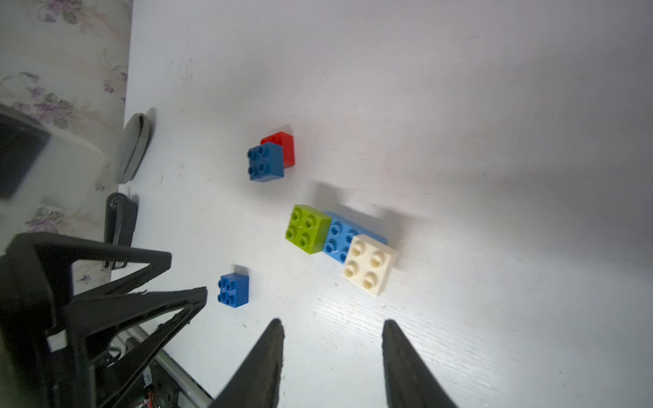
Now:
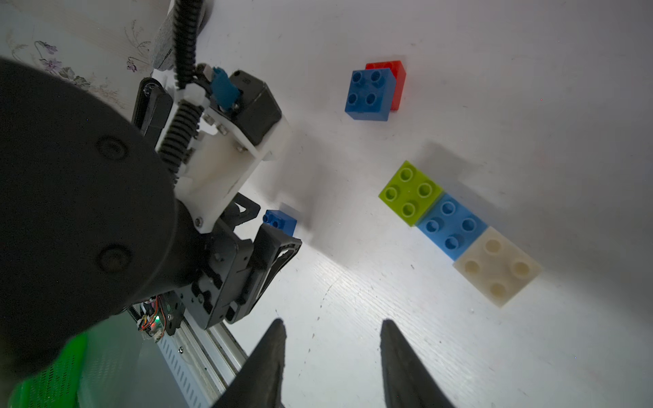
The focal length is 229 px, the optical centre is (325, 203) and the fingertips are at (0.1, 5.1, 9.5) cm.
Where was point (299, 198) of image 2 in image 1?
[247, 257]
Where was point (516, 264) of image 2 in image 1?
[370, 260]
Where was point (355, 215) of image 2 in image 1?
[288, 256]
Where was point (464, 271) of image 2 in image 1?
[348, 276]
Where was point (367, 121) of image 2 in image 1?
[276, 180]
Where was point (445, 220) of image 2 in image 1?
[336, 240]
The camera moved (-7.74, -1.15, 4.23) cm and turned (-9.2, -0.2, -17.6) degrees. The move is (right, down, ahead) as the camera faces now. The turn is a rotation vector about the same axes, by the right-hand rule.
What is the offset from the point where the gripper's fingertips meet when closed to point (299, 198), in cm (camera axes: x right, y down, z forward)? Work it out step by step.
In image 1: (247, 257)
Lens distortion: small
Without the rotation = (247, 257) rotated by (9.2, 0.2, 17.6) degrees = (242, 195)
Parallax in x = 242 - 299 = -57 px
Pixels from centre = 242 - 325 = -83 px
Depth = (focal length * move right - pixels from centre * move ahead) / parallax = (229 * (-7.74) - (-83) * 4.23) / (-57) = (-1772.46 - (-351.09)) / (-57) = -1421.37 / (-57) = 24.9 cm
Right of the camera = (x - centre x) * depth / focal length = (299 - 325) * 24.9 / 229 = -2.8 cm
Down from the camera = (y - centre y) * depth / focal length = (198 - 203) * 24.9 / 229 = -0.5 cm
From the fingertips = (right, down, depth) - fingertips = (-2.8, -0.5, 24.9) - (0.1, 5.1, 9.5) = (-2.9, -5.6, 15.4) cm
Would the fingertips close on that exact spot? no
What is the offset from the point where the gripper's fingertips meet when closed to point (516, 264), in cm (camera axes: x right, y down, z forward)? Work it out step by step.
In image 1: (370, 260)
Lens distortion: small
Without the rotation = (370, 260) rotated by (9.2, 0.2, 17.6) degrees = (356, 233)
Parallax in x = 356 - 516 = -160 px
Pixels from centre = 356 - 325 = 31 px
Depth = (focal length * move right - pixels from centre * move ahead) / parallax = (229 * (-7.74) - 31 * 4.23) / (-160) = (-1772.46 - 131.13) / (-160) = -1903.59 / (-160) = 11.9 cm
Right of the camera: about 9.9 cm
Down from the camera: about 3.0 cm
From the fingertips = (right, down, depth) - fingertips = (9.9, 3.0, 11.9) - (0.1, 5.1, 9.5) = (9.8, -2.1, 2.4) cm
Would the fingertips close on that exact spot? no
